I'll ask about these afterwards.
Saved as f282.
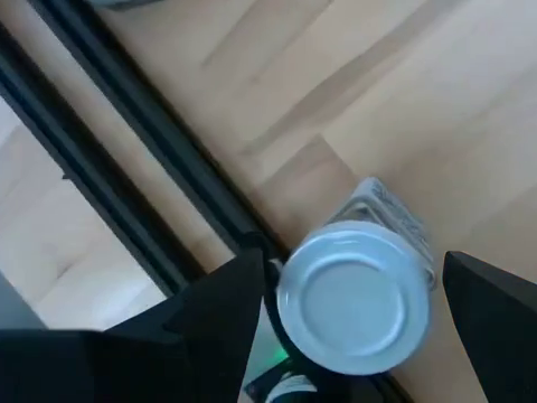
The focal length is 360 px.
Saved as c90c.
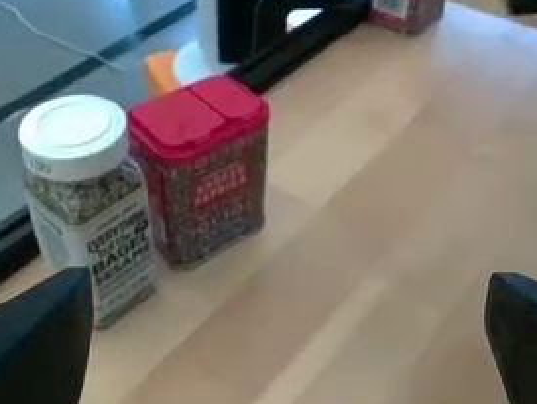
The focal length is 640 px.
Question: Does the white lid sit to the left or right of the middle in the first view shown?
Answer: right

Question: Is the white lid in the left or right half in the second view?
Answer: left

